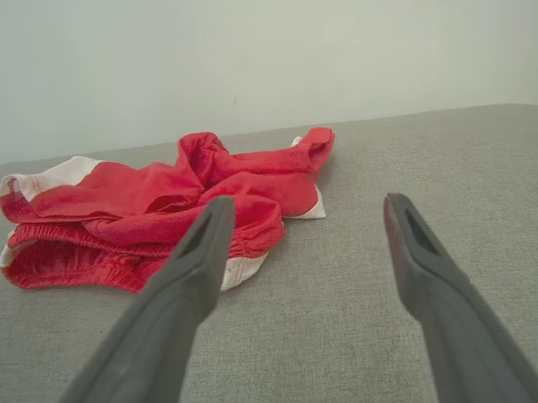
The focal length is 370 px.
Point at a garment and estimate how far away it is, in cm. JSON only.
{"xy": [162, 210], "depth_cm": 27.5}
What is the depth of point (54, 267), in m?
0.279
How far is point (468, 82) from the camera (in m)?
0.637
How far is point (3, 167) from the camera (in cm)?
50.7
